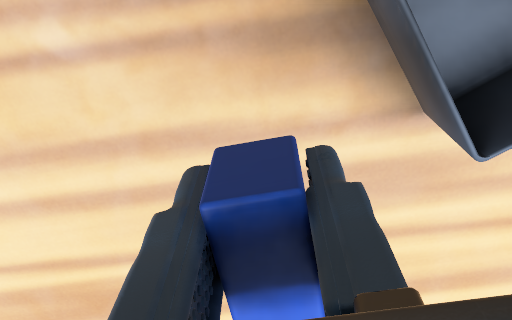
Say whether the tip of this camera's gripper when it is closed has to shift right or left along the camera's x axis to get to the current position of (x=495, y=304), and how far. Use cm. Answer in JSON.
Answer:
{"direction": "right", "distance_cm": 3.3}

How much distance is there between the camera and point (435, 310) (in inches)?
2.41

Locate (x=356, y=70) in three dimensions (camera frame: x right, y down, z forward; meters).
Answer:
(0.066, -0.058, 0.261)

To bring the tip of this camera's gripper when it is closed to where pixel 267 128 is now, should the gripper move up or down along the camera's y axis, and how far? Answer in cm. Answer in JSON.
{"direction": "up", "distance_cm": 3.3}

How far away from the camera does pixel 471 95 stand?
0.26 m

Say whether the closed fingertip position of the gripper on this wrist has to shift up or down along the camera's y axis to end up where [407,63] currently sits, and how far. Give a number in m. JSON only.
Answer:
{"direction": "up", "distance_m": 0.066}

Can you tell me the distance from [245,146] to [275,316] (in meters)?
0.06

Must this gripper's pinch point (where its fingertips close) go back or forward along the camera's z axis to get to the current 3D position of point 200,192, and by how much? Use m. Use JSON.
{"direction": "back", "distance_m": 0.023}

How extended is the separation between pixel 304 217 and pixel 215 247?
0.090 ft

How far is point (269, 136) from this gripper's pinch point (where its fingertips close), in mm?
132

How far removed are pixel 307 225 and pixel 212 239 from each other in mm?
27

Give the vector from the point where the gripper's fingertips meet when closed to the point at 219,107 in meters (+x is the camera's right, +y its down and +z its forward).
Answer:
(-0.028, -0.047, 0.121)

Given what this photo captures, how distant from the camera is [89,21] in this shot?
25.0 cm

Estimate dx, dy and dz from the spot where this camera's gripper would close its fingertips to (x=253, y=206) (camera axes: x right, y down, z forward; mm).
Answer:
(-4, 2, -44)

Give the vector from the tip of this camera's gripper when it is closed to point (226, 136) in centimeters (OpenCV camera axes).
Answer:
(-2.4, -2.7, 13.0)

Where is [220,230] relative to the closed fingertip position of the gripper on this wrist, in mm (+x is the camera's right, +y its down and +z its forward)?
(-13, 9, -40)

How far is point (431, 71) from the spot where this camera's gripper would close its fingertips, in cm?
10.1

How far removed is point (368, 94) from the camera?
0.879 ft

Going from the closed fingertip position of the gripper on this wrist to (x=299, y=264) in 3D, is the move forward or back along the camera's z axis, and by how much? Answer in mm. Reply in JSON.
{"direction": "back", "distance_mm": 35}

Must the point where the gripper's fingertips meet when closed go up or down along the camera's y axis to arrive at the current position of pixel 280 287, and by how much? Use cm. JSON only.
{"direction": "down", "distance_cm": 2.8}
